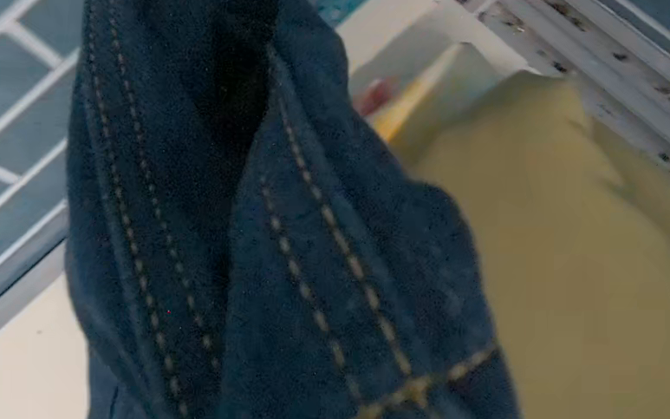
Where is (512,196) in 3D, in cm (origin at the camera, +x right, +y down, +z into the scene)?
(6.5, -0.6, 23.2)

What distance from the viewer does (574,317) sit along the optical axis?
0.227 meters

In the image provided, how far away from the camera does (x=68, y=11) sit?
0.796 feet

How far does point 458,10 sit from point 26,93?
0.232 m

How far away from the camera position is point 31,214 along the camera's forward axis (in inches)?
13.00

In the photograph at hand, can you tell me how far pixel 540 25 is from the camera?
1.123 ft

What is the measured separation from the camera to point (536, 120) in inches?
8.97

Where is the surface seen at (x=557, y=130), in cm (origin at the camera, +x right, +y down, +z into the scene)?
(8.0, -2.8, 22.5)

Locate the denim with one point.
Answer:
[272,264]

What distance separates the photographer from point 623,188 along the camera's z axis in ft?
0.737

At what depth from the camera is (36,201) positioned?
0.325 m

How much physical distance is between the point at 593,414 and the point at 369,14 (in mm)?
217

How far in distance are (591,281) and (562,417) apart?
0.046 m

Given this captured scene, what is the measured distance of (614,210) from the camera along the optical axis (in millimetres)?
221
